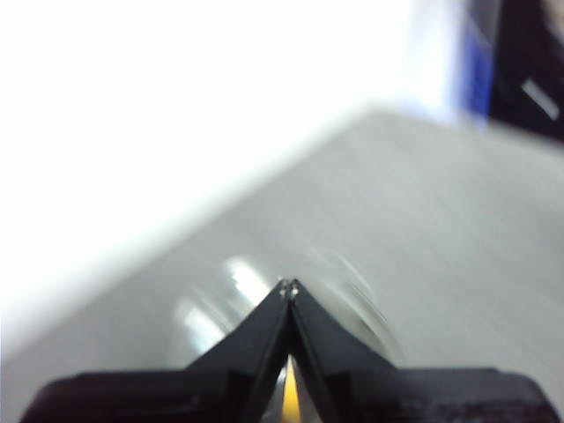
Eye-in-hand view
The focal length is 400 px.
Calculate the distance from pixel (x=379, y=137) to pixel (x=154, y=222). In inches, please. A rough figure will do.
around 25 inches
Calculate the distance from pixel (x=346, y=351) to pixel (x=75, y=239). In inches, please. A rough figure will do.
around 29 inches
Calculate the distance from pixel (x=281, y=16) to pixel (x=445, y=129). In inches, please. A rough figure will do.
around 20 inches
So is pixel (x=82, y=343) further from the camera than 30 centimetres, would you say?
yes
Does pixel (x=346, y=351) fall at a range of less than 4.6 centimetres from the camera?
no
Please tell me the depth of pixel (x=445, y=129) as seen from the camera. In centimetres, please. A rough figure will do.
around 106 centimetres
